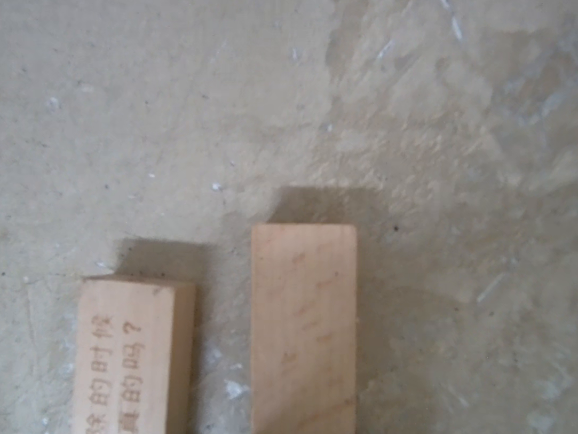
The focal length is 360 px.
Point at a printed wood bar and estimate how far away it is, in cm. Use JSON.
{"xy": [303, 256], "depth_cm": 8.3}
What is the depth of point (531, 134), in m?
0.092
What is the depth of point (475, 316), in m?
0.095
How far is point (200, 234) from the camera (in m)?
0.100
